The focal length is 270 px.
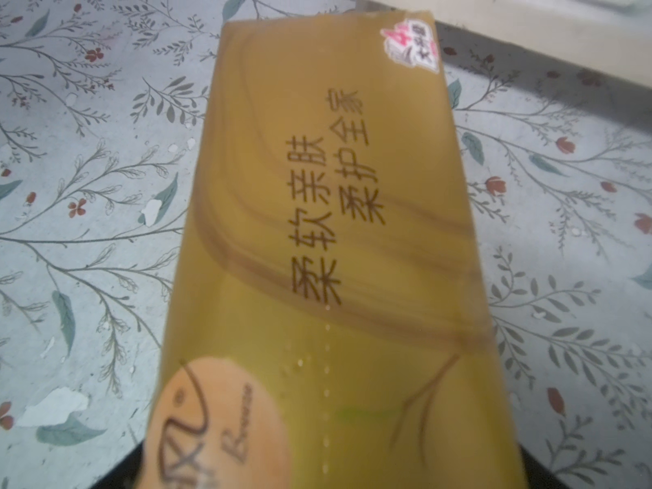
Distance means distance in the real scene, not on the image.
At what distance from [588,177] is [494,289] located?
9.0cm

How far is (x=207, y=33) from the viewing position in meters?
0.214

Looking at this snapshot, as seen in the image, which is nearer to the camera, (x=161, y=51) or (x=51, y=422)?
(x=51, y=422)

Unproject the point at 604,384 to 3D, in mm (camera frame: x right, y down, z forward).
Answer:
(126, 59, 125)

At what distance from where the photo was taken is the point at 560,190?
15.7 cm

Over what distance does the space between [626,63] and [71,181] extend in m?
0.295

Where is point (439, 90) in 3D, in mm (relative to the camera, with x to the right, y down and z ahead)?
(40, -50, 95)

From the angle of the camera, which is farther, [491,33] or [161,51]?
[161,51]

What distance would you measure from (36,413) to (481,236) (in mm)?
237

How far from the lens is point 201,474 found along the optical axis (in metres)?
0.052

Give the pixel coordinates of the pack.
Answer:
[320, 254]

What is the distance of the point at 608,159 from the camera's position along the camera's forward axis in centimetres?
16.2

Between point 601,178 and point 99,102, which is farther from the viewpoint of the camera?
point 99,102

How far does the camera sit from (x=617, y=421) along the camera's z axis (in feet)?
0.393

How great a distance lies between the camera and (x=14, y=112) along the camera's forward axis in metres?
0.195

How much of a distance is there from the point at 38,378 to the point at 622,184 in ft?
1.071

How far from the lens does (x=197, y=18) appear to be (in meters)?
0.221

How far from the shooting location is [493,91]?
0.182 metres
